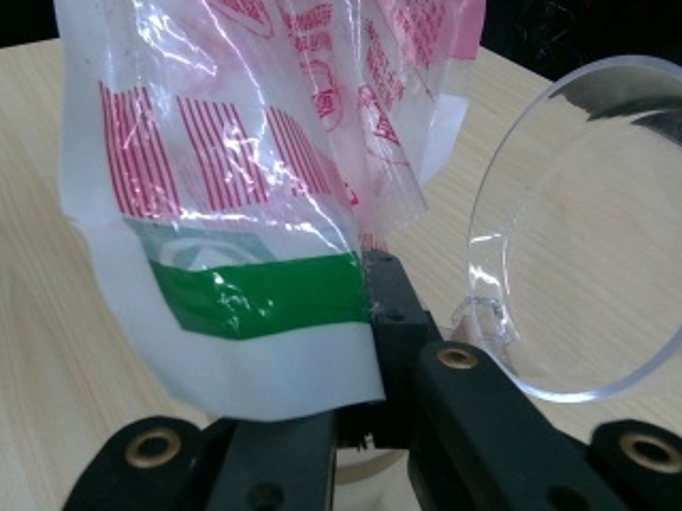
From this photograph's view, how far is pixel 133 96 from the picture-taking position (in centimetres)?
6.9

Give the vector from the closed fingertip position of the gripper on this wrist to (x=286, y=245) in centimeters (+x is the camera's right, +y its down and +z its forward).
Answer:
(-1.0, -0.8, -4.1)

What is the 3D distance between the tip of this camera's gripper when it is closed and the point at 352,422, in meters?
0.041

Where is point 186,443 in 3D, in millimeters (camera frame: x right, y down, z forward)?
(-20, 24, 58)

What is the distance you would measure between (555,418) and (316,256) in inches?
8.60

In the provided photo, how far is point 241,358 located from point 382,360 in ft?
0.088

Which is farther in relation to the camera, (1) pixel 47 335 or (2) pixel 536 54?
(2) pixel 536 54

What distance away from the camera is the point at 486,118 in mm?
440

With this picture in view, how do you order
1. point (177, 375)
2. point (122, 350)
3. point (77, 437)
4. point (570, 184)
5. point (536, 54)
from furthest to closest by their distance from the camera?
point (536, 54)
point (122, 350)
point (77, 437)
point (570, 184)
point (177, 375)

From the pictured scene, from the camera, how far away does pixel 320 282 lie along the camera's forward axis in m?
0.073

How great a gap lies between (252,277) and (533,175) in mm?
107

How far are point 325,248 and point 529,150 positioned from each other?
0.092 m

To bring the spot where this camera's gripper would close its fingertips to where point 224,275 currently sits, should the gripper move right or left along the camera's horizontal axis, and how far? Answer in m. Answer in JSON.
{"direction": "left", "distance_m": 0.019}

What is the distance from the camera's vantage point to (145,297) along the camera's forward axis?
0.065m

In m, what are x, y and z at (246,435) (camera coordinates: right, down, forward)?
(-0.013, 0.024, 0.061)

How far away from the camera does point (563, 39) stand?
1759 mm

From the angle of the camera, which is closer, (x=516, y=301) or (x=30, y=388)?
(x=516, y=301)

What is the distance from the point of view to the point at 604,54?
1.611m

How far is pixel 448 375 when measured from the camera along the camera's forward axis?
0.072m

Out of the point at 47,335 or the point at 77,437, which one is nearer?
the point at 77,437

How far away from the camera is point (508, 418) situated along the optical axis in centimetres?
6.2

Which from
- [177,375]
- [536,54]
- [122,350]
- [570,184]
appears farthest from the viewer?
[536,54]

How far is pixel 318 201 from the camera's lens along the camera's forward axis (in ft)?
0.245

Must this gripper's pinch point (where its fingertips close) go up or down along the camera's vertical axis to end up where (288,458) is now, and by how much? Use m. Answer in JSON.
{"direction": "down", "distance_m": 0.019}

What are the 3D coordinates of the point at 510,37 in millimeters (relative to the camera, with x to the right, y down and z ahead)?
(548, -710, 1531)

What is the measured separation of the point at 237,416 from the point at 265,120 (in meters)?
0.045
